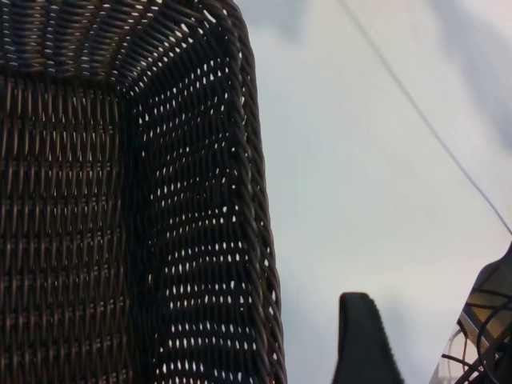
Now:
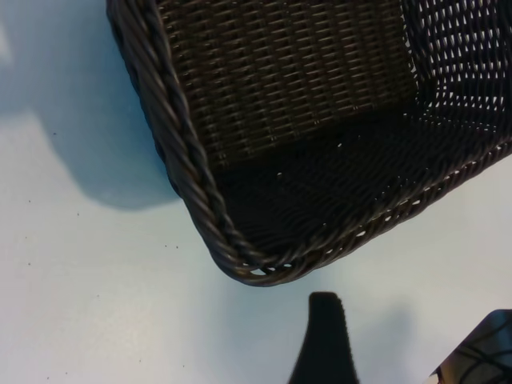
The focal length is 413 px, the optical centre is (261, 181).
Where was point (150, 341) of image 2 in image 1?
out of view
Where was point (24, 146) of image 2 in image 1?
out of view
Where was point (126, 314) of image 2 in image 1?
out of view
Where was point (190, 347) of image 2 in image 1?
out of view
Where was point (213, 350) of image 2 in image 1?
out of view
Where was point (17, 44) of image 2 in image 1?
out of view
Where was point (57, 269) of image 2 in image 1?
out of view
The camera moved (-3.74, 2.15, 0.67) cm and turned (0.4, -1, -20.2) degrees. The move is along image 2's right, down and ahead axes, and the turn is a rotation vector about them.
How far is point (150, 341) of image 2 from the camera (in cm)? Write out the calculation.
Same point in image 1: out of view, so can't triangulate
Depth ~ 20.1 cm
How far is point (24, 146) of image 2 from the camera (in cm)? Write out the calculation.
Same point in image 1: out of view, so can't triangulate
Depth ~ 16.8 cm
